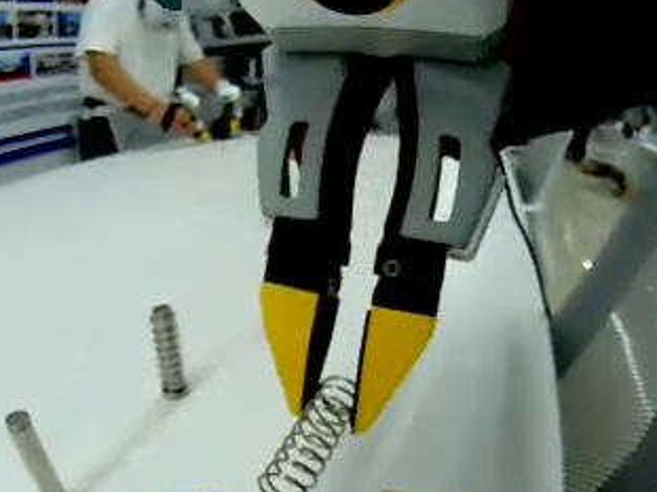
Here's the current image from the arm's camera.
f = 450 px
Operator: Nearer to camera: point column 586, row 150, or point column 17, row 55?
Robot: point column 17, row 55
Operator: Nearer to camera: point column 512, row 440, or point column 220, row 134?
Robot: point column 512, row 440
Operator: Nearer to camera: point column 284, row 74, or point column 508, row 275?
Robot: point column 284, row 74
